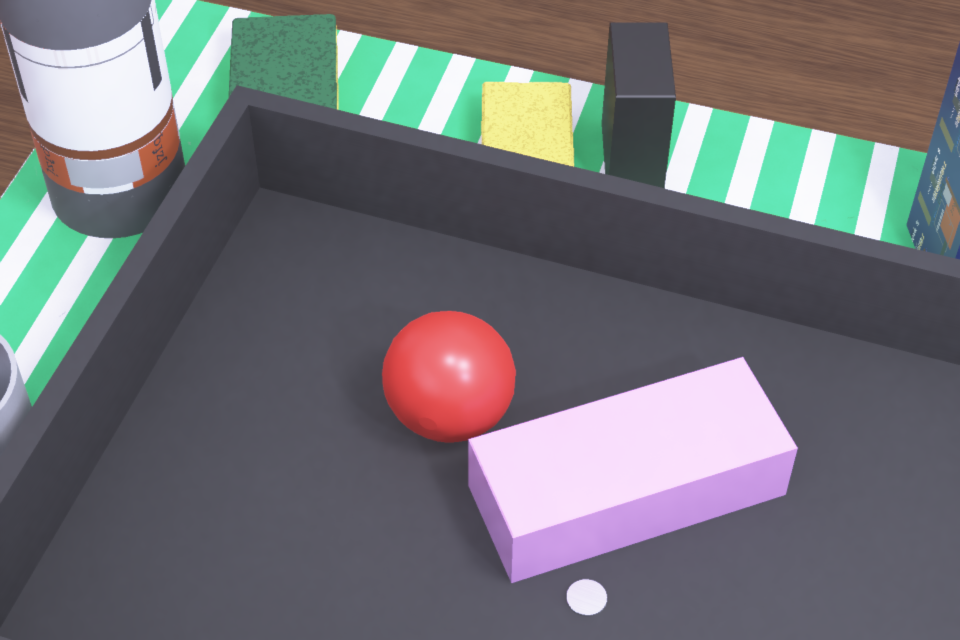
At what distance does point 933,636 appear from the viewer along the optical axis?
875mm

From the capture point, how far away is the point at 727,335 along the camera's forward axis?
39.51 inches

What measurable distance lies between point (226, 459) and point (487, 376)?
0.521 ft

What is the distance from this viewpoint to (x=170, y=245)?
3.164 feet

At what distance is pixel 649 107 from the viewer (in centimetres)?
101.8

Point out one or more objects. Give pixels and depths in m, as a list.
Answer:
- box (638, 102): 1.015 m

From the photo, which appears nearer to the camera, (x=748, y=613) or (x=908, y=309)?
(x=748, y=613)

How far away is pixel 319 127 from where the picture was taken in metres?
1.019

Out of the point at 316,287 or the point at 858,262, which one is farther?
the point at 316,287

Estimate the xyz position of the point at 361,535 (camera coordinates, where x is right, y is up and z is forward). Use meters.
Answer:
(-0.064, -0.117, 0.913)

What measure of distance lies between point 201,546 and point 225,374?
0.118 meters

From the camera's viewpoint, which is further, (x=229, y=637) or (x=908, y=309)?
(x=908, y=309)

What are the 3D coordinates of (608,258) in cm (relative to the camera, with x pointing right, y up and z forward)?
(7.8, 3.7, 102.1)

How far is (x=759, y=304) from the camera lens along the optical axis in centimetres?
100.8

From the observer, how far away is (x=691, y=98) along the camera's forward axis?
223.8cm

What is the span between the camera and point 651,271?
1.017m

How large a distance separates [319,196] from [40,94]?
0.188 meters

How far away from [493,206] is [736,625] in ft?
0.974
